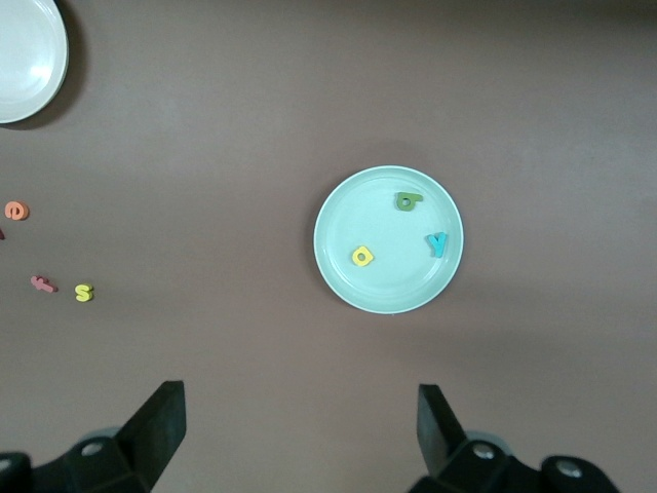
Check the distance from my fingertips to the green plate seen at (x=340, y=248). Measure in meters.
Approximately 0.390 meters

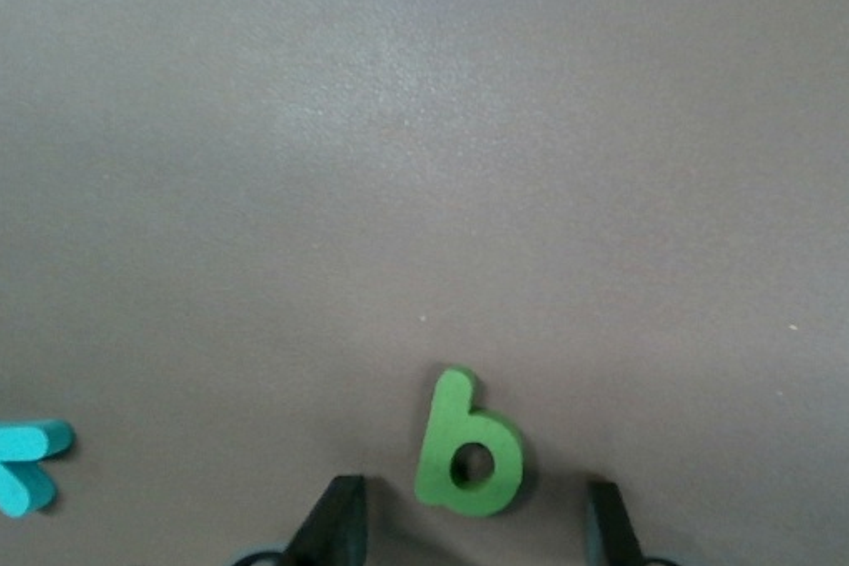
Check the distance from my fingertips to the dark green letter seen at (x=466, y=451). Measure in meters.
Approximately 0.019 meters

